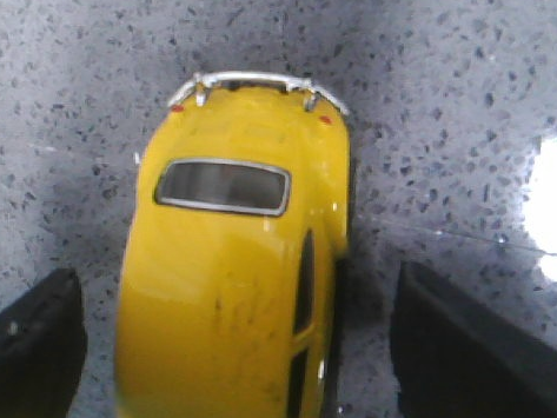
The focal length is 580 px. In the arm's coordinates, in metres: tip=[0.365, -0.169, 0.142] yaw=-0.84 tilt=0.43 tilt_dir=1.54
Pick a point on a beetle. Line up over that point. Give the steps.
Beetle: pixel (226, 302)
Spot straight below the gripper: (230, 335)
Offset right in the picture ≈ 0.003 m
Offset up in the picture ≈ 0.011 m
Picture right, in the arm's axes = (cos(yaw), sin(yaw)) = (cos(-0.84), sin(-0.84)) = (0.667, -0.745)
Picture up, in the arm's axes = (-sin(yaw), cos(yaw)) = (0.745, 0.667)
Move = offset right × picture right + offset up × picture up = 0.003 × (0.667, -0.745) + 0.011 × (0.745, 0.667) = (0.010, 0.005) m
Target = tip + move = (0.365, -0.169) + (0.010, 0.005) = (0.375, -0.164) m
Length of the move = √(0.010² + 0.005²) = 0.011 m
Lined up to begin with (within 0.02 m)? 0.011 < 0.02, so yes
